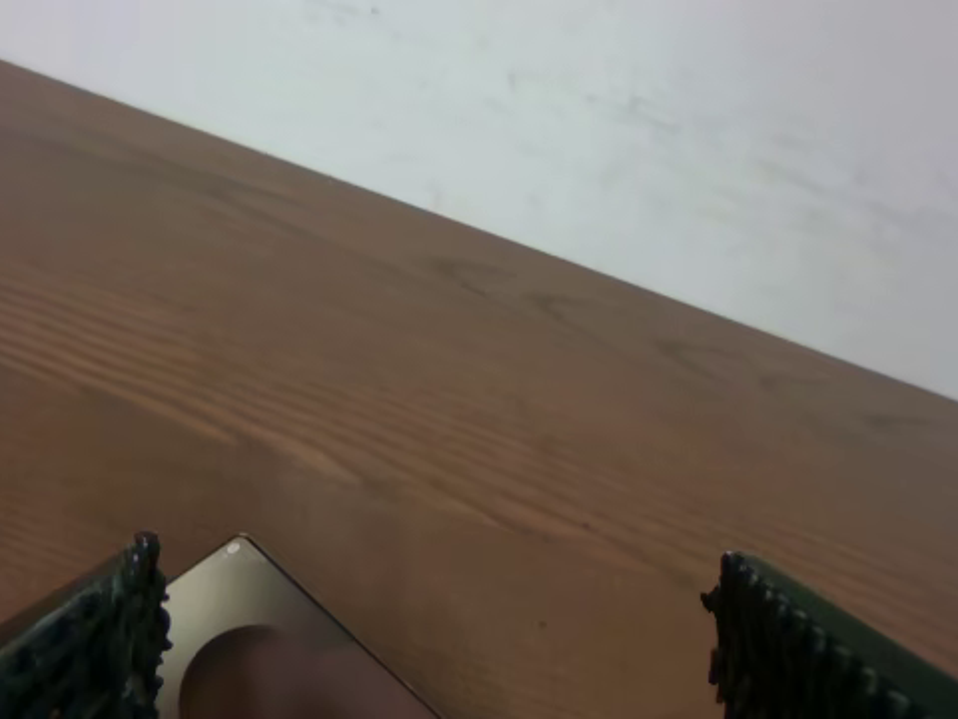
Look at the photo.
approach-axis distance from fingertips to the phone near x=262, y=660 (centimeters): 8
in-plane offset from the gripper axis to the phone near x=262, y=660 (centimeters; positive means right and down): -7, 12
